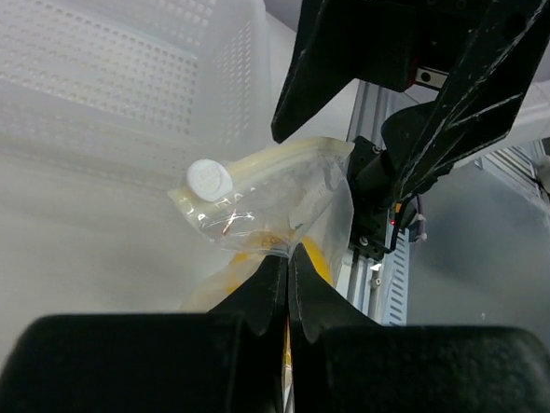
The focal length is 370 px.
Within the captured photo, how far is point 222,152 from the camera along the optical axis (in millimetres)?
293

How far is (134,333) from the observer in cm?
3.4

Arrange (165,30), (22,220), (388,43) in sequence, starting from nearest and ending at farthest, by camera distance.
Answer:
1. (388,43)
2. (22,220)
3. (165,30)

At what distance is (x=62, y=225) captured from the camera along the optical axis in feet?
0.999

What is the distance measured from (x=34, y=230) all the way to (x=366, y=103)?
1.723ft

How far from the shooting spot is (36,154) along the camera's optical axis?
0.320m

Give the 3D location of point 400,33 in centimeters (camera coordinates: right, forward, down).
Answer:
(6.9, 19.7, -9.5)

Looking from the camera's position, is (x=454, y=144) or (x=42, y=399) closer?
(x=42, y=399)

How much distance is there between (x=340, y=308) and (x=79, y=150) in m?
0.310

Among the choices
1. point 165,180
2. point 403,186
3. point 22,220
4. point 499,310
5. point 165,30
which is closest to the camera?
point 403,186

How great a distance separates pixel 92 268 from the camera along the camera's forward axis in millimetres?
300

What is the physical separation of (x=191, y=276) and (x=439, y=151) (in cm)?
24.7

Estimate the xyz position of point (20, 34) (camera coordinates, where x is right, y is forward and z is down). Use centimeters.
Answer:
(-25.2, 36.4, -17.0)

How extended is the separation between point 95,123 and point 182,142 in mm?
60

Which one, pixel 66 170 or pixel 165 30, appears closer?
pixel 66 170

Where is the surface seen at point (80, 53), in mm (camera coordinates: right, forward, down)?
(-207, 389, -163)

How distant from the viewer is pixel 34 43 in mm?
368

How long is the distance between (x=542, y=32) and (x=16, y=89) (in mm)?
289

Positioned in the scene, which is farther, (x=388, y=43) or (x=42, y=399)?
(x=388, y=43)

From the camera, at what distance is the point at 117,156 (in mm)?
320

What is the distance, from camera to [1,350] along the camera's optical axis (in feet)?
0.820

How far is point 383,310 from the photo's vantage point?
428mm

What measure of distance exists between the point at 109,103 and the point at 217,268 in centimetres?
20.4
